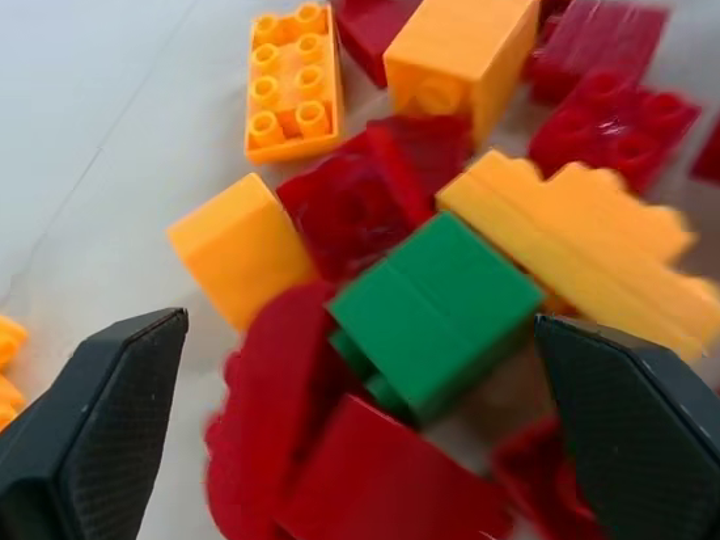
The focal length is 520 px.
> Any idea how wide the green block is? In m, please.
0.036 m
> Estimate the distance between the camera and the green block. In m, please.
0.108 m
